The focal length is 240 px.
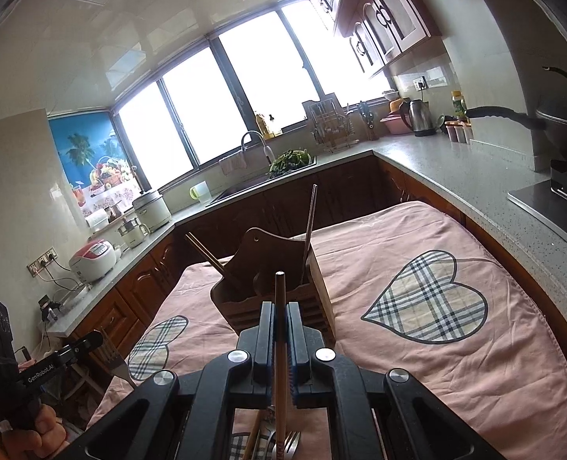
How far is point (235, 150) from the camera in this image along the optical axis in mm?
2137

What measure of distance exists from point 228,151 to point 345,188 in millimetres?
1272

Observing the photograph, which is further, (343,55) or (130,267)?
(343,55)

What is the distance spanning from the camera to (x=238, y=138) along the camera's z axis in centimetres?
211.7

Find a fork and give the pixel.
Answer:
(113,359)

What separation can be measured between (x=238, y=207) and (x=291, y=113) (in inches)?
40.81

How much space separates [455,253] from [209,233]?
60.86 inches

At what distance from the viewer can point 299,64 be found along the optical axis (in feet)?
5.793

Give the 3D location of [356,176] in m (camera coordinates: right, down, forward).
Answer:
(0.432, -0.322, 1.368)

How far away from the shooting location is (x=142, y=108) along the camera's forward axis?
2.033 meters

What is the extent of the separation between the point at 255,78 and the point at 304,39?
0.590 m

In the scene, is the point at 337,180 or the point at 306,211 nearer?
the point at 337,180

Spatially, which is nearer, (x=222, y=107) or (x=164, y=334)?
(x=164, y=334)

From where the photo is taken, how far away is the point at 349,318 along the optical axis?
0.364 m

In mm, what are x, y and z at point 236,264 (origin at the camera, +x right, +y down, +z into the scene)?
(-72, 52, 365)

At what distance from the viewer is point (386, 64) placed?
1071mm

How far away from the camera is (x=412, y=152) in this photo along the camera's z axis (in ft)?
3.037

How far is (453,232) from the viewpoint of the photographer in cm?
41.9

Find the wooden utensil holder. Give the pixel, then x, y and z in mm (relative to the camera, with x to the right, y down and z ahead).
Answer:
(268, 295), at (-19, 86, 309)

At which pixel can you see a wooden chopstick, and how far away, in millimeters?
[280, 354], 107 millimeters
